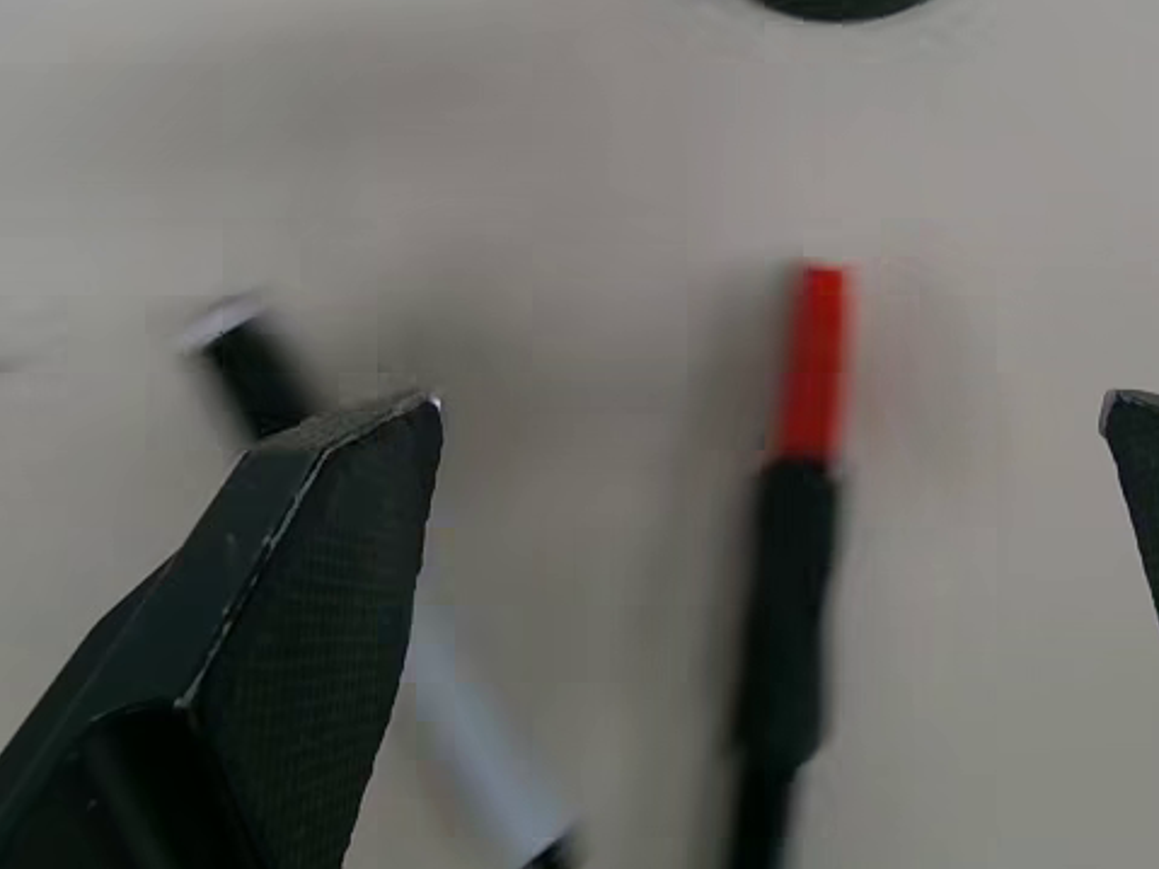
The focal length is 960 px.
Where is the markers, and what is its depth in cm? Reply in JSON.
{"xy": [790, 480], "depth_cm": 15.2}
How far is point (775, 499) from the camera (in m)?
0.152
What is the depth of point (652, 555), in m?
0.153
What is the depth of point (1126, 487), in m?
0.099
